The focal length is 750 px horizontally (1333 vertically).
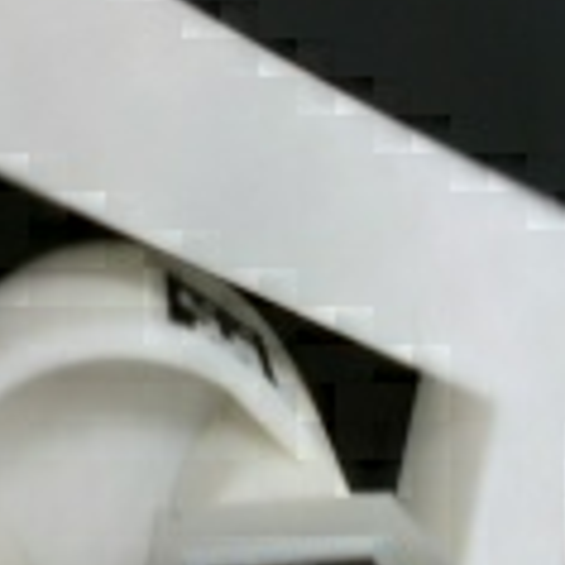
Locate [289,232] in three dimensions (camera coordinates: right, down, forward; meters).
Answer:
(0.001, -0.004, 0.119)

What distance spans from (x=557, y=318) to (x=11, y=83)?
90 millimetres

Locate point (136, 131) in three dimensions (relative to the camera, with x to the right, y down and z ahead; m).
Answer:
(-0.022, -0.013, 0.113)

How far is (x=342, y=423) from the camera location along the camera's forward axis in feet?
0.511

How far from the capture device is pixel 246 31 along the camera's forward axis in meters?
0.143

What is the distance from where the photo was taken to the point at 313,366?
0.153m

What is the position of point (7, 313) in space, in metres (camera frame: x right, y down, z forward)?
(-0.045, 0.003, 0.124)

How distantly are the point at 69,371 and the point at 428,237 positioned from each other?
0.211 feet

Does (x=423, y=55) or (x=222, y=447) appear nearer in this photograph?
(x=222, y=447)

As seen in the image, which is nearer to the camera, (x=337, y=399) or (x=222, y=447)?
(x=222, y=447)

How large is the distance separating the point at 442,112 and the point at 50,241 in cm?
7.7

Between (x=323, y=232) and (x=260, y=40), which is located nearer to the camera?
(x=323, y=232)

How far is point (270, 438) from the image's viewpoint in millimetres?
113

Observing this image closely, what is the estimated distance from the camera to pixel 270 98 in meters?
0.116

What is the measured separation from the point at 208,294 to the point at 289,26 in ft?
0.119

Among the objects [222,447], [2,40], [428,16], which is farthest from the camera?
[428,16]

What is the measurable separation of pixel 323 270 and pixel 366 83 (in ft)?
0.119

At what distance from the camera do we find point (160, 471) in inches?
5.53

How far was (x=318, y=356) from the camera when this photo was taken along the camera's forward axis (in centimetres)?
15.3

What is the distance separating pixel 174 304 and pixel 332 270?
26 mm

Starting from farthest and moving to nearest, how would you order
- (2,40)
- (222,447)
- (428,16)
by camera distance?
1. (428,16)
2. (222,447)
3. (2,40)

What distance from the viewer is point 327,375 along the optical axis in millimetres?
154

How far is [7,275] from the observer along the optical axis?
0.139 m
